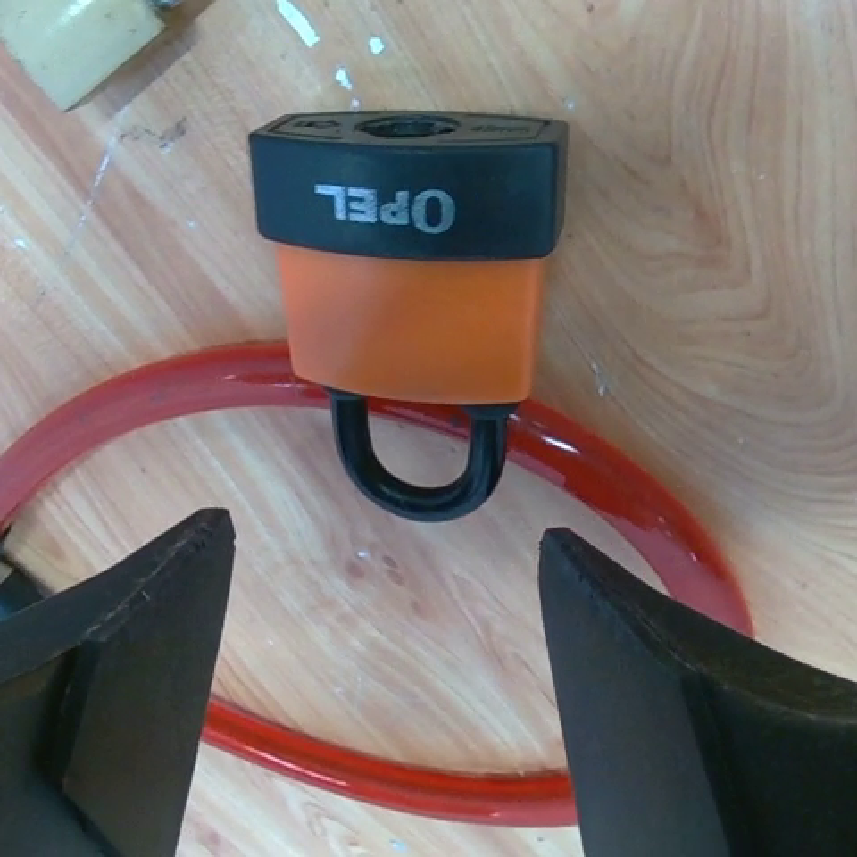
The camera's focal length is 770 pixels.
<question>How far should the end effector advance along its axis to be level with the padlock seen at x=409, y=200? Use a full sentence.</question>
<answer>Projected onto the approach axis, the distance from the fingertips to the padlock seen at x=409, y=200 comes to 1.1 cm.</answer>
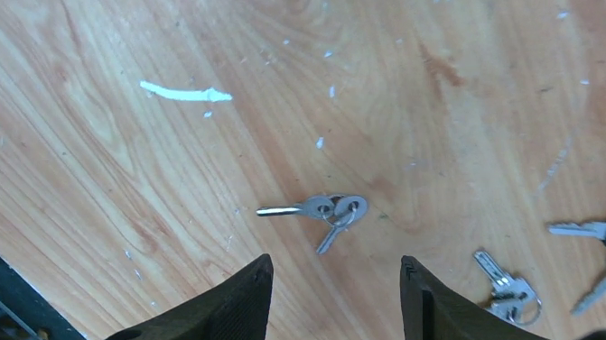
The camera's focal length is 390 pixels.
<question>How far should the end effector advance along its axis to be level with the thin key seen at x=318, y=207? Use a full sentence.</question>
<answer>Projected onto the approach axis, the distance from the fingertips to the thin key seen at x=318, y=207 comes to 3.1 cm.</answer>
